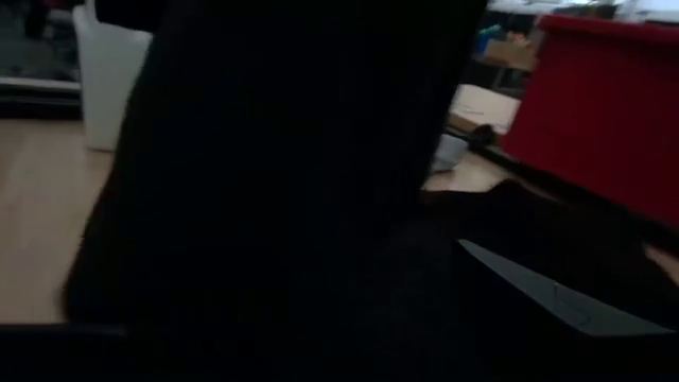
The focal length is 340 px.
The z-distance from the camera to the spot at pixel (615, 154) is 43.6 cm.
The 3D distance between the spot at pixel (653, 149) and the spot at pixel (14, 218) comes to 63.3 cm.
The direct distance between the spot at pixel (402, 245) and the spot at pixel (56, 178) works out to 30.3 cm.
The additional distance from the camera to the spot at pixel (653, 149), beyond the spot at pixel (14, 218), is 16.3 cm.
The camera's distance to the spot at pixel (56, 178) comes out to 29.8 cm.
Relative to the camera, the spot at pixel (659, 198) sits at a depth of 41.0 cm.
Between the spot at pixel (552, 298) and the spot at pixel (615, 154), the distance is 48.8 cm.
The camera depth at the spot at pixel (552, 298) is 6.7 cm.
